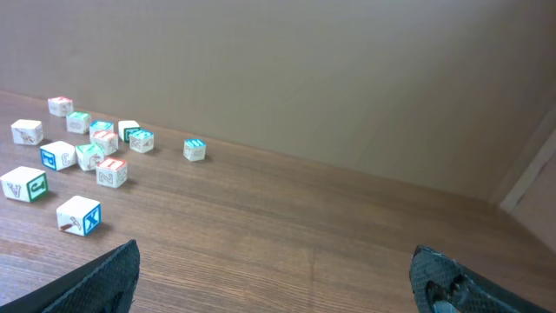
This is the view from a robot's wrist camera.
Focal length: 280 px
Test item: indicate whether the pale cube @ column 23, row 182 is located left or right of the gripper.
left
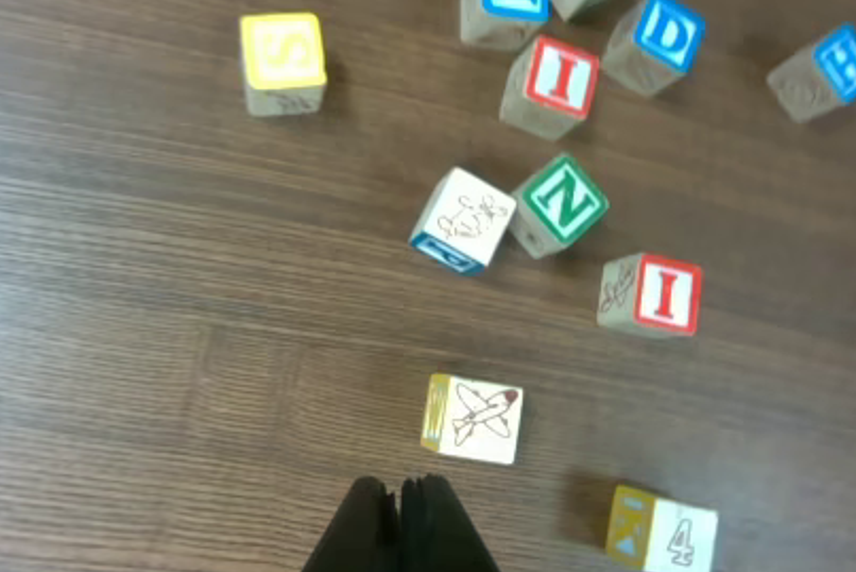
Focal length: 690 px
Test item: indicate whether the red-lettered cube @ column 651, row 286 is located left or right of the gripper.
right
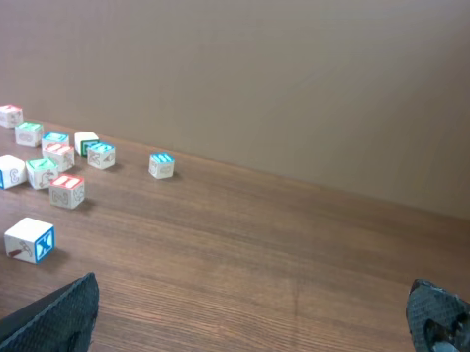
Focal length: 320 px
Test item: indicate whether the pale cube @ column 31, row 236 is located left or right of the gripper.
left
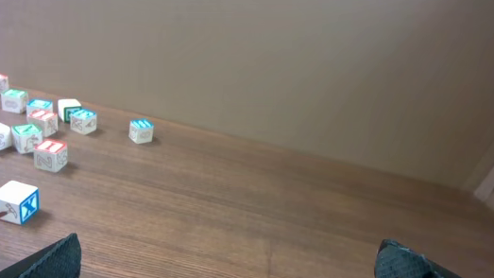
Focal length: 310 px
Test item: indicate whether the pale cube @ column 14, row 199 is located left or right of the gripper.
left
